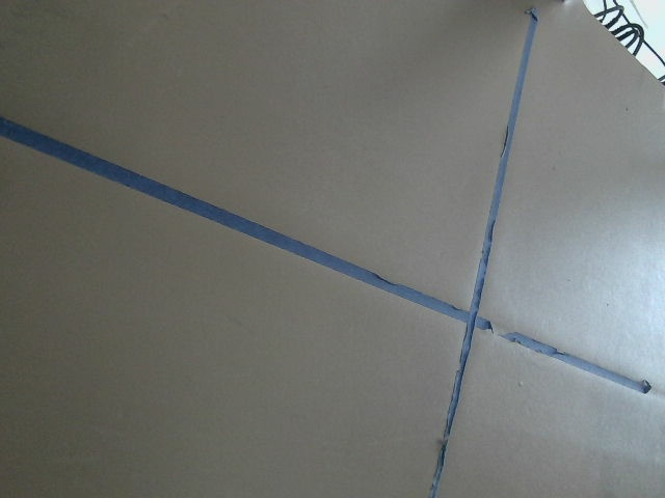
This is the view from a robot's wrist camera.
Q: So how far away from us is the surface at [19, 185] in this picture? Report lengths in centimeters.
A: 26.5 cm
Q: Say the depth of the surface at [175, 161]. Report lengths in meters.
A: 0.309 m
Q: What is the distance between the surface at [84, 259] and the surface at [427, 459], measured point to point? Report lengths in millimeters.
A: 301 mm
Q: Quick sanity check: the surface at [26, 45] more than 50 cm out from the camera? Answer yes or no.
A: no
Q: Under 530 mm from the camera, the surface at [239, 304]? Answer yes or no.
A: yes
